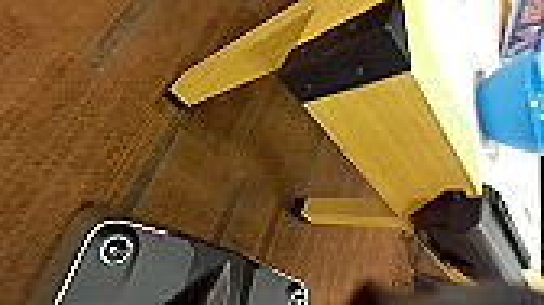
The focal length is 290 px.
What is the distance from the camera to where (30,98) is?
74.7 cm

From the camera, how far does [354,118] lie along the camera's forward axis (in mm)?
369

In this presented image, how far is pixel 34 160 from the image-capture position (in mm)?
737

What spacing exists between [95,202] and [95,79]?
34.8 cm

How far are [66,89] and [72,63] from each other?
0.08m

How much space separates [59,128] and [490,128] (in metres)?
0.95

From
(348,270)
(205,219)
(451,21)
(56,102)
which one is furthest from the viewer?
(348,270)

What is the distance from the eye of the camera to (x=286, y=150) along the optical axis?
1271 millimetres

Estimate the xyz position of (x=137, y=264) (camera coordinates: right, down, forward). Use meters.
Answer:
(-0.271, 0.226, 0.593)

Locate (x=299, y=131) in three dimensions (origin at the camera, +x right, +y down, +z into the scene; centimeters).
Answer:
(12.5, -9.6, 132.9)

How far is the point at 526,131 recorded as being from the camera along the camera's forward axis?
1.345 ft

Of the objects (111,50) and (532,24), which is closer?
(532,24)

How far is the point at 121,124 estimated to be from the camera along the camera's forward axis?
86.8 cm

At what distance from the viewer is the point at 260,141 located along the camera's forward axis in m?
1.19

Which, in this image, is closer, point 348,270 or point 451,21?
point 451,21

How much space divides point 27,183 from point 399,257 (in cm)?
183.5

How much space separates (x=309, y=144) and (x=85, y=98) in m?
0.89

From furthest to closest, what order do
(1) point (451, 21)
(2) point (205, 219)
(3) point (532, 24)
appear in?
1. (2) point (205, 219)
2. (3) point (532, 24)
3. (1) point (451, 21)

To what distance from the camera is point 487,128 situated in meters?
0.46

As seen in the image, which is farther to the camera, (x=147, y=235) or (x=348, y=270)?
(x=348, y=270)

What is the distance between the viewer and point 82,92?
816mm

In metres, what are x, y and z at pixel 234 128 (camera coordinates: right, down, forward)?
(-0.141, -0.093, 1.117)

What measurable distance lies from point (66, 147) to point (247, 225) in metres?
0.64
